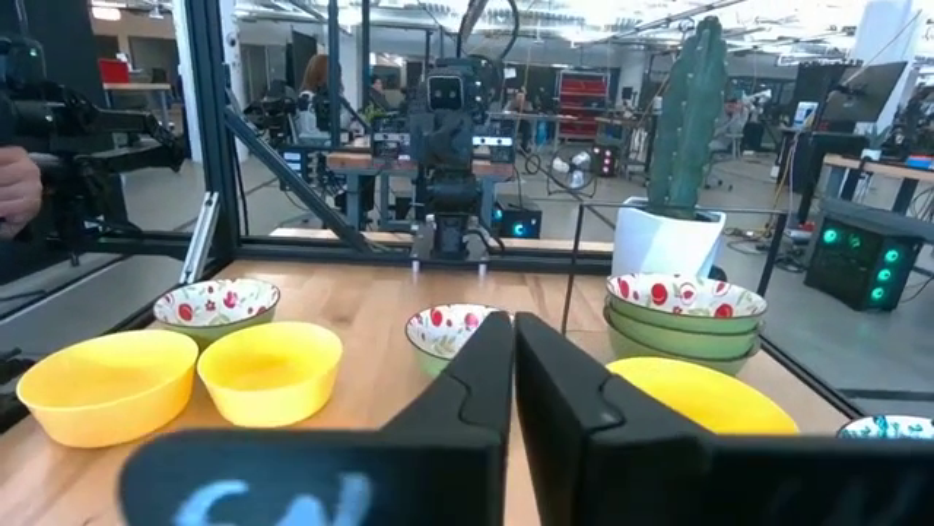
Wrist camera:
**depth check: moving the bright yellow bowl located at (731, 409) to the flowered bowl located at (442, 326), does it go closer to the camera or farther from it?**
farther

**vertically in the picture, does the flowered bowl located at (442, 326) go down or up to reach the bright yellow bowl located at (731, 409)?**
down

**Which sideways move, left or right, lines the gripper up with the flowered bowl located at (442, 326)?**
left

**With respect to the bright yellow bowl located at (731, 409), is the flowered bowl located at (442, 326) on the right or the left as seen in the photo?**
left

